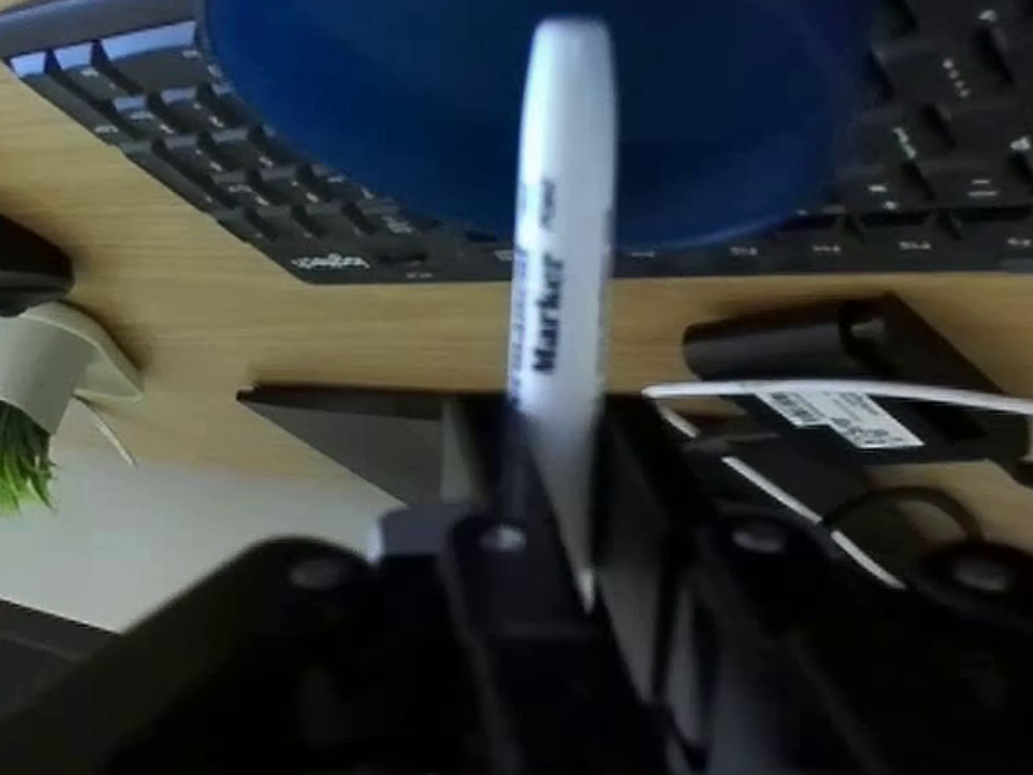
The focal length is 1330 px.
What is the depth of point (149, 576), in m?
0.962
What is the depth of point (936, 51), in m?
0.230
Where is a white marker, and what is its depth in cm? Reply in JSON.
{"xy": [568, 76], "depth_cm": 15.1}
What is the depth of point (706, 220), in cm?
17.5
